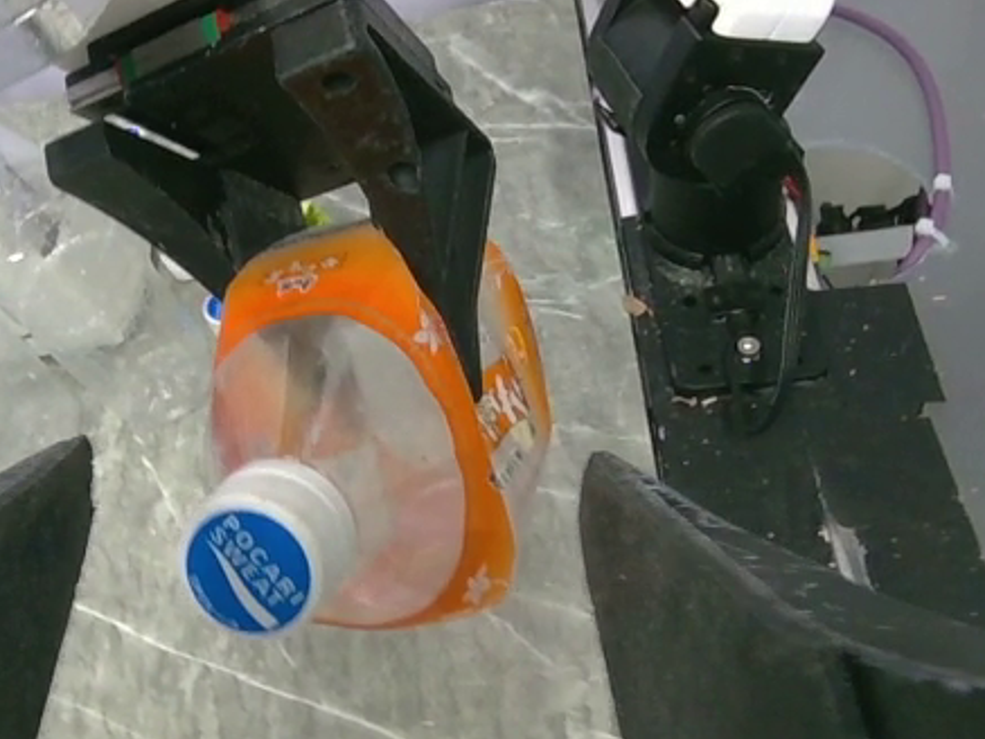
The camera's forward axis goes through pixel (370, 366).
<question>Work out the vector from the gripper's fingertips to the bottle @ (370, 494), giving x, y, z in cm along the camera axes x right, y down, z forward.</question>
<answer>(0.6, 1.1, 4.9)</answer>
